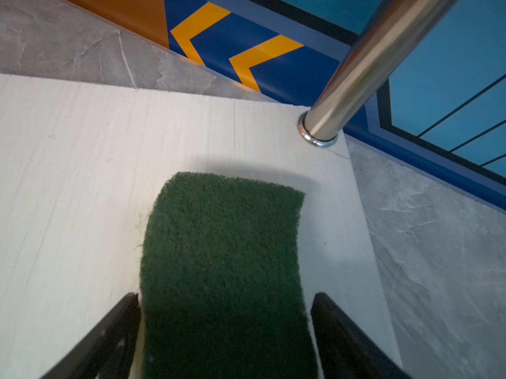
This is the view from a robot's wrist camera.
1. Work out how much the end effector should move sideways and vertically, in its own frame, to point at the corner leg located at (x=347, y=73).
Right: 6.3 cm, then up: 8.6 cm
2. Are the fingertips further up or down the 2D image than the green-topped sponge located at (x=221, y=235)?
Down
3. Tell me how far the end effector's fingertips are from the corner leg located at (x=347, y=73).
Around 12.7 cm
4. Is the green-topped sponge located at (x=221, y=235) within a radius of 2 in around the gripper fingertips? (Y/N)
Y
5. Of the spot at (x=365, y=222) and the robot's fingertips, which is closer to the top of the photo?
The spot at (x=365, y=222)
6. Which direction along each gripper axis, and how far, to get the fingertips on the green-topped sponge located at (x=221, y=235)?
Left: 0.5 cm, then up: 2.8 cm, then forward: 1.1 cm
